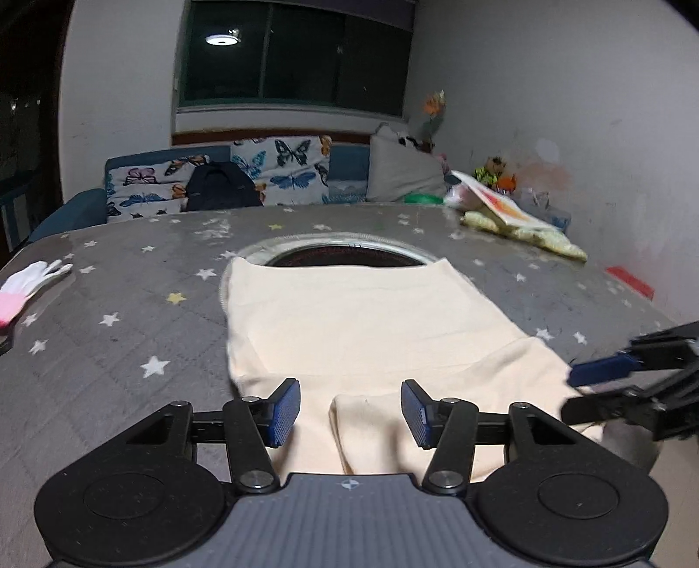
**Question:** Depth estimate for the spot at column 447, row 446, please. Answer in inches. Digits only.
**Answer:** 2.9

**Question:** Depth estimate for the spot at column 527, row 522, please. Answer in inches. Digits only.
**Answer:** 1.7

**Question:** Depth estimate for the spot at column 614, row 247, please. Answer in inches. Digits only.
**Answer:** 52.3

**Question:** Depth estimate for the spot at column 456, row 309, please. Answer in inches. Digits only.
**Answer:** 13.6

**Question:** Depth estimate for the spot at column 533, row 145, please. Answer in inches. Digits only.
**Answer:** 65.6

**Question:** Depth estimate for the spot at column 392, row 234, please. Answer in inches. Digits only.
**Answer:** 21.4

